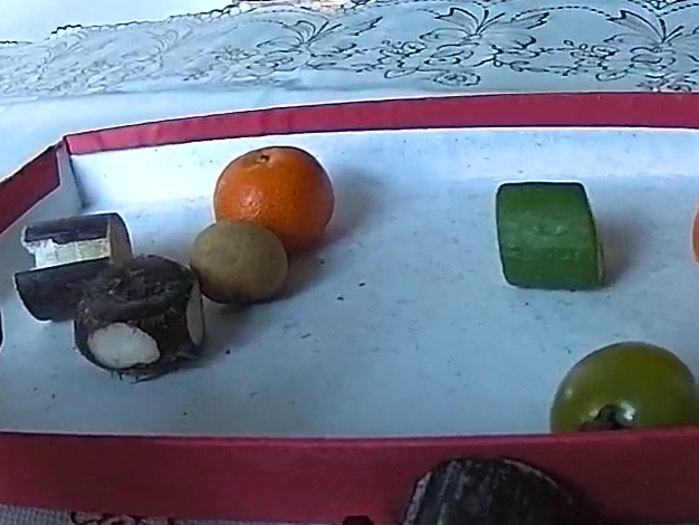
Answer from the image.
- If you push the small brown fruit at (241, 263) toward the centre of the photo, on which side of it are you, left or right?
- left
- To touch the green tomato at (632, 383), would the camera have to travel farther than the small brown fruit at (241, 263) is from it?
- no
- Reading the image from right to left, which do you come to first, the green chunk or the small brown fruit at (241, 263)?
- the green chunk
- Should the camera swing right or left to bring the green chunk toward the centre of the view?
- right
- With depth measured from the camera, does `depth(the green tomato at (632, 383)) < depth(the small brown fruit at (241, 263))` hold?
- yes
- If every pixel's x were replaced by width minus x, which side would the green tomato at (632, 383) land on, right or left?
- left
